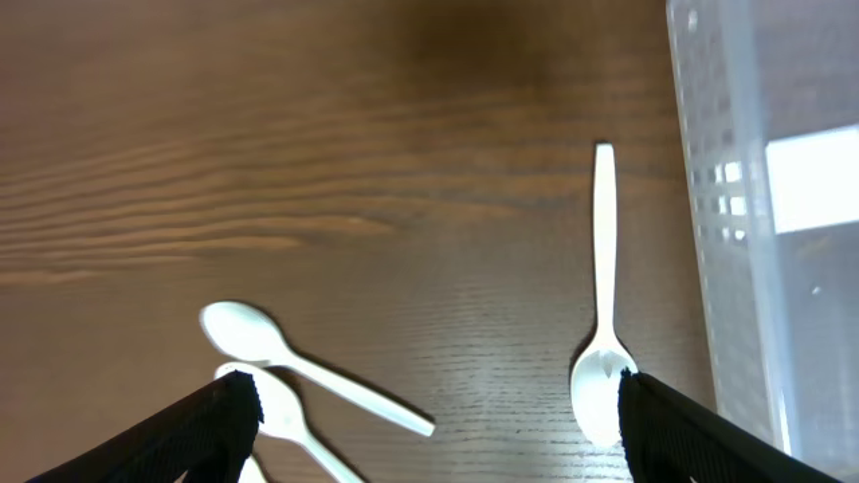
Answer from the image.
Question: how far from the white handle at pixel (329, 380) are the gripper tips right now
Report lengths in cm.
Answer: 19.7 cm.

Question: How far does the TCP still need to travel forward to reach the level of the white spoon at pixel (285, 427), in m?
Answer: 0.129 m.

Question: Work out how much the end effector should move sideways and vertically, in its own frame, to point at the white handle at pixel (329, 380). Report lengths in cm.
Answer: Left: 6.5 cm, then down: 12.6 cm.

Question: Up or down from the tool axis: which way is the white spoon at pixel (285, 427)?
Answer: Down.

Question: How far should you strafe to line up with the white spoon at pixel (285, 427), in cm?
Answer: Left: 9.6 cm.

